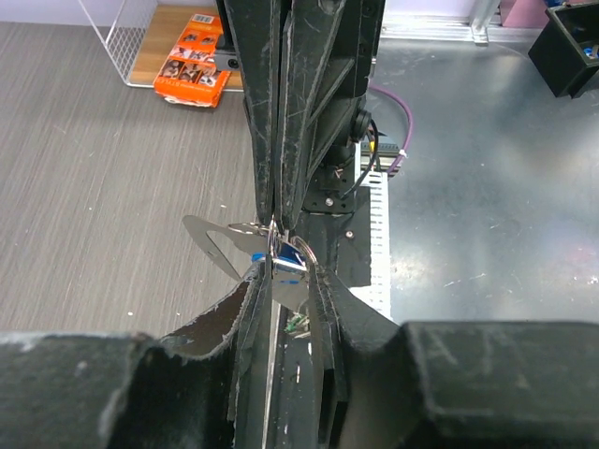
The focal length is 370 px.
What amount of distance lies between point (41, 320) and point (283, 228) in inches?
18.65

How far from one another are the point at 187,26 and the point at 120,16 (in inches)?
4.10

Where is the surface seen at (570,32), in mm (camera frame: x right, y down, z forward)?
(426, -307, 574)

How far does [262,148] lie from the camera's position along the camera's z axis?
0.131 meters

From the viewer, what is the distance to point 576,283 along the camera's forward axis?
465mm

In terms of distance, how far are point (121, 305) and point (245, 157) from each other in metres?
0.267

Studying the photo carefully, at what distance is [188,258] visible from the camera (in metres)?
0.493

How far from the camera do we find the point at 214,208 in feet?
1.710

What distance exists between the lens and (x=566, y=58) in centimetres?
54.0

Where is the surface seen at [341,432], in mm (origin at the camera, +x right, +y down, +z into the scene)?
(9, 43, 76)

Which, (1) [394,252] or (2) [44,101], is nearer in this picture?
(1) [394,252]

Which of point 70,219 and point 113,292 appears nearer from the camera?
point 113,292

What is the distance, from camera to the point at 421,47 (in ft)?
2.084

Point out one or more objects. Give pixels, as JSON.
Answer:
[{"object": "blue-headed key", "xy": [285, 267]}, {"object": "thin silvery keyring", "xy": [304, 247]}]

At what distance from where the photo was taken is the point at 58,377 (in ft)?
0.104

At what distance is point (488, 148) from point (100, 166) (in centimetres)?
58.6

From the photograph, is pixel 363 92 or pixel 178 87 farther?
pixel 178 87

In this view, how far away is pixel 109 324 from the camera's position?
18.12 inches
